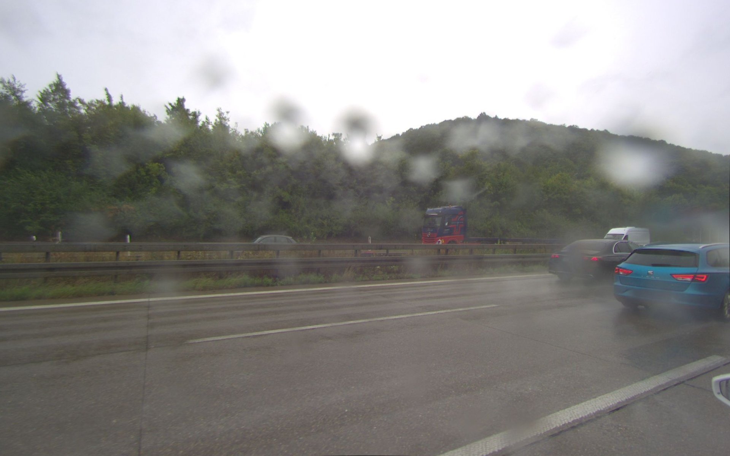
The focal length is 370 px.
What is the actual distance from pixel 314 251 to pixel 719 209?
40755mm

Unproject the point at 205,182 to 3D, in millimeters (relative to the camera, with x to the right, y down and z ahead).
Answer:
(-14204, -4038, 32851)

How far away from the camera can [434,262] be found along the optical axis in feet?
46.4

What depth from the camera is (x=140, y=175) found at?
106 feet

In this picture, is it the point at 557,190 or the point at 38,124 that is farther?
the point at 557,190

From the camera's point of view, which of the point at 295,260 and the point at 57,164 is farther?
the point at 57,164

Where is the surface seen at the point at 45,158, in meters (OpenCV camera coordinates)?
(-25.66, -5.56, 29.85)

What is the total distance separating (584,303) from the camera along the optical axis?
22.8 feet

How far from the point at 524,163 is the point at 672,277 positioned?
204 feet

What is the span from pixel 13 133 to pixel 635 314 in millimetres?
42164

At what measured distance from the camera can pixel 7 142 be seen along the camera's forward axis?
28458 mm

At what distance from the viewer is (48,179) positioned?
95.9 feet

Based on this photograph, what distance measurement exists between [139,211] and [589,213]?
228 ft

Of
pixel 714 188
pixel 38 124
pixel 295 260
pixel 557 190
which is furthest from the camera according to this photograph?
pixel 557 190

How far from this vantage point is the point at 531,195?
5818 centimetres

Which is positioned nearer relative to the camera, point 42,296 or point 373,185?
point 42,296

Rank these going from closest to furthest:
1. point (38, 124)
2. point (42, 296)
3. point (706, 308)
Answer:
point (706, 308), point (42, 296), point (38, 124)

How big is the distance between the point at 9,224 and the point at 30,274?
24786 mm

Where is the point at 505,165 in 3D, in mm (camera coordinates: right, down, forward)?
(22344, -10220, 60641)

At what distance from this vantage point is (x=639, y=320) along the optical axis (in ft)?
20.4

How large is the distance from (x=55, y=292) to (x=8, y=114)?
29831mm

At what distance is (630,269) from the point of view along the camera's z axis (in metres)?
6.39

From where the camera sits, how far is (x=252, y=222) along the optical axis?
35.0 metres
